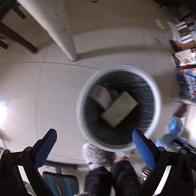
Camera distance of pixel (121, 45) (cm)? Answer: 47.3
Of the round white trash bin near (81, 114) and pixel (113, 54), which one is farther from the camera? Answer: pixel (113, 54)
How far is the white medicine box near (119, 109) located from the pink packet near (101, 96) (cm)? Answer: 11.2
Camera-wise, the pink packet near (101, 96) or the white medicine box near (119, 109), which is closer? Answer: pink packet
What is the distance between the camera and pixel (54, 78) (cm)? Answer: 45.7
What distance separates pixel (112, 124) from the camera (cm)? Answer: 35.5
